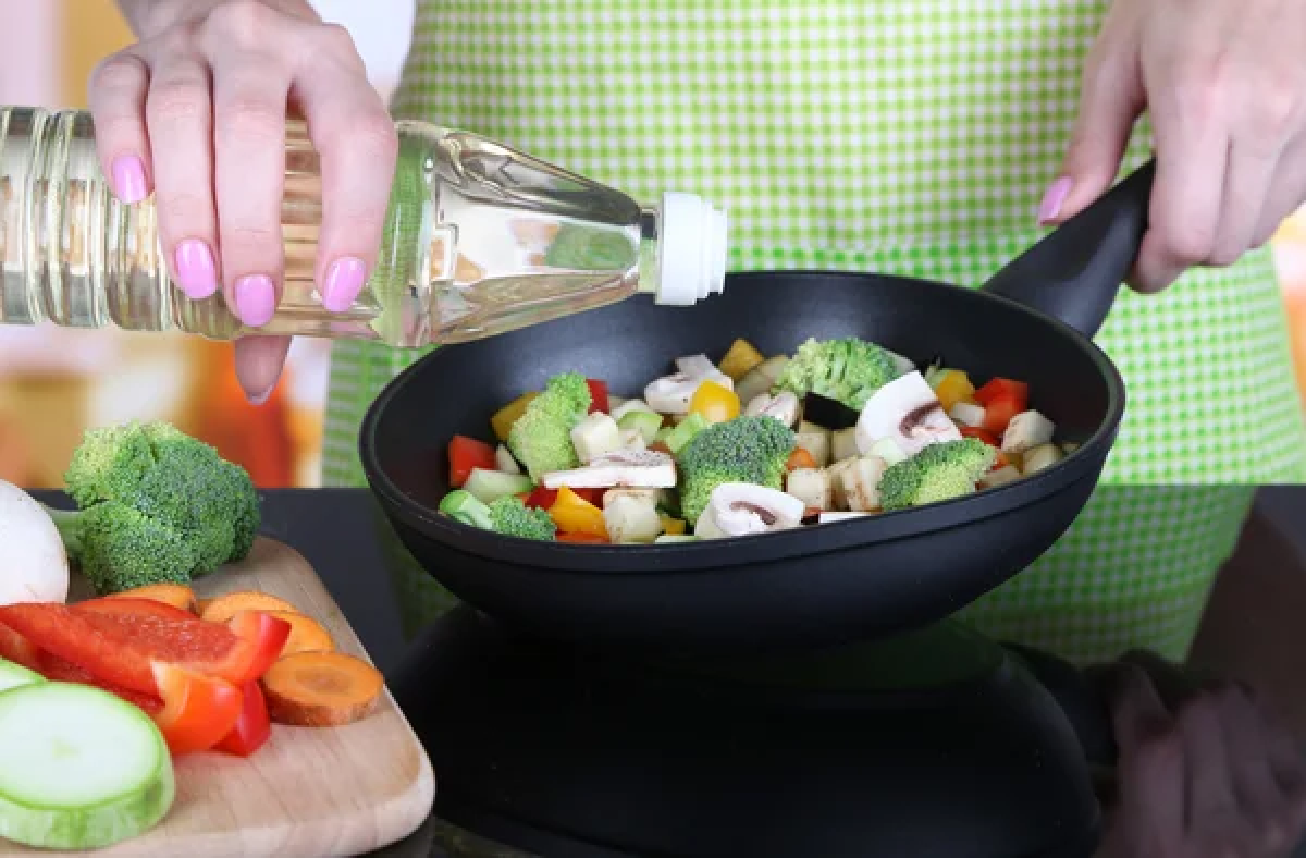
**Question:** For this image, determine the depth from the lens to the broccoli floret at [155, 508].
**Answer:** About 91.5 cm.

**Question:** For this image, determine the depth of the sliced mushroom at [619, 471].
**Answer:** About 91.7 cm.

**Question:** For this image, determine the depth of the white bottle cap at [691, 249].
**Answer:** About 87.5 cm.

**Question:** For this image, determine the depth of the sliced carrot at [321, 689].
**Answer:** About 81.5 cm.

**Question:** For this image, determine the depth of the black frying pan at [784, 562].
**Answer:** About 80.0 cm.

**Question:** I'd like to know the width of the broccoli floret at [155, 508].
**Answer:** I'd estimate 7.0 cm.

